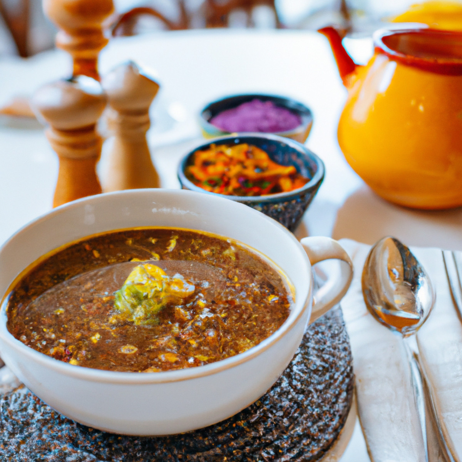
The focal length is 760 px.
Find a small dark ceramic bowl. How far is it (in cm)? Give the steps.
Location: (280, 155)
Edges: (184, 156), (318, 187)
Apparent size = √((318 − 184)² + (187 − 156)²) = 138 px
Real size ≈ 8.5 cm
Distance from the camera = focal length × real size ÷ apparent size = 760 × 8.5 ÷ 138 = 46.8 cm
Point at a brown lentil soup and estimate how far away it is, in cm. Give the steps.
Location: (174, 329)
Edges: (7, 308), (289, 295)
Apparent size = √((289 − 7)² + (308 − 295)²) = 282 px
Real size ≈ 13.1 cm
Distance from the camera = focal length × real size ÷ apparent size = 760 × 13.1 ÷ 282 = 35.3 cm
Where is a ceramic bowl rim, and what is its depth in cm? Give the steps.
Location: (256, 198)
Edges: (178, 169), (323, 169)
Apparent size = 323 − 178 = 145 px
Real size ≈ 9.1 cm
Distance from the camera = focal length × real size ÷ apparent size = 760 × 9.1 ÷ 145 = 47.7 cm
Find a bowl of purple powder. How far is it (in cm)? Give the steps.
Location: (256, 116)
Edges: (200, 115), (312, 118)
Apparent size = √((312 − 200)² + (118 − 115)²) = 112 px
Real size ≈ 8.4 cm
Distance from the camera = focal length × real size ÷ apparent size = 760 × 8.4 ÷ 112 = 57.0 cm
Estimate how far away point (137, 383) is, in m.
0.298
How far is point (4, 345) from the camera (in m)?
0.314
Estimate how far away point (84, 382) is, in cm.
30.2
